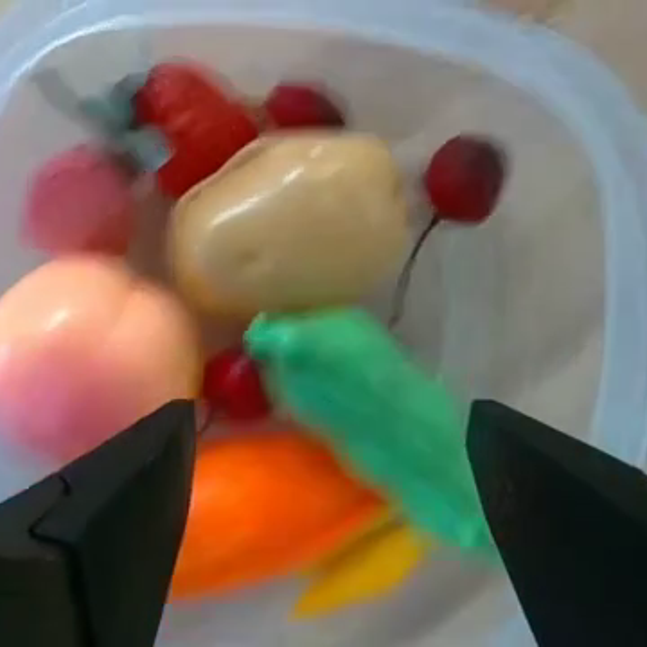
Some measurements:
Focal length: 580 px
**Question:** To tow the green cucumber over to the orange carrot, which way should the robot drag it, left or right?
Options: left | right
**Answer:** left

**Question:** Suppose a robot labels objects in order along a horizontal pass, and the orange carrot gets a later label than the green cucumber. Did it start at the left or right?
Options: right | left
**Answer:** right

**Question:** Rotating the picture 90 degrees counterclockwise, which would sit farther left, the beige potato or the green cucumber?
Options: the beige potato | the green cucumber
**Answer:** the beige potato

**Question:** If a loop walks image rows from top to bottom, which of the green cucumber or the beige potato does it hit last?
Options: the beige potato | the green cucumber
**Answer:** the green cucumber

